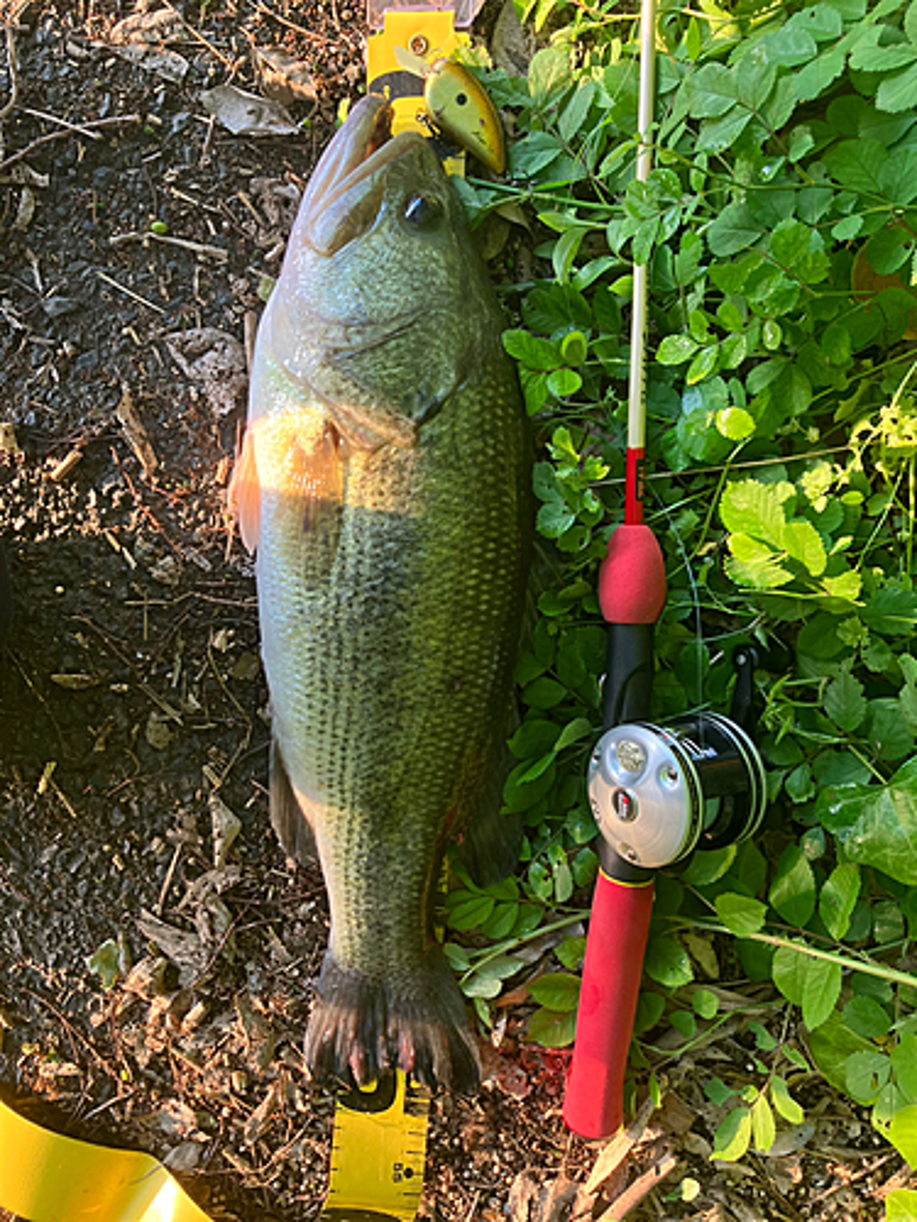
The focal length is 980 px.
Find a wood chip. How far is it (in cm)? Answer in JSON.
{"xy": [135, 433], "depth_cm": 47.1}
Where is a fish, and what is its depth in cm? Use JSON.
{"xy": [385, 580], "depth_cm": 39.2}
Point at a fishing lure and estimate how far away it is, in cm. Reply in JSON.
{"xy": [460, 108], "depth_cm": 43.0}
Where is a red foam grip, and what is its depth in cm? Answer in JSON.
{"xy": [607, 1008], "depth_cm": 41.2}
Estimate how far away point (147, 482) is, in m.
0.47
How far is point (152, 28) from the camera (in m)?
0.47
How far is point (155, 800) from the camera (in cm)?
47.5
